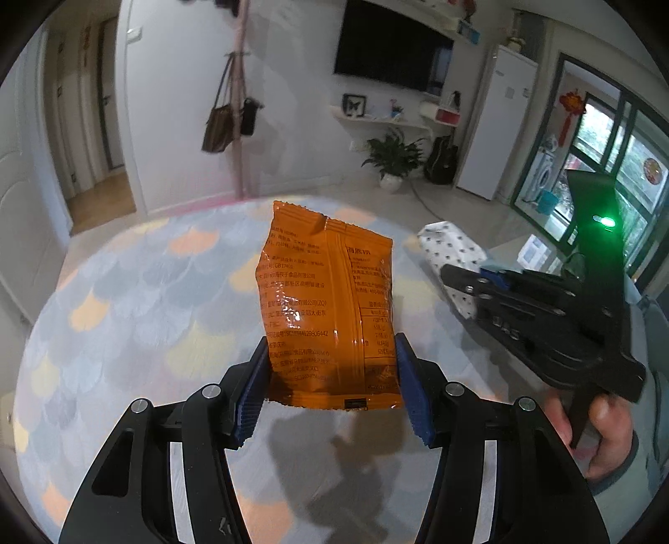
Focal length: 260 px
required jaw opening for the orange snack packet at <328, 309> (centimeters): 6.2
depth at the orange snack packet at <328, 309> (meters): 0.109
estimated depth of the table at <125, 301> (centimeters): 18.8
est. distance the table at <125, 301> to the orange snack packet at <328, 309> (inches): 8.5
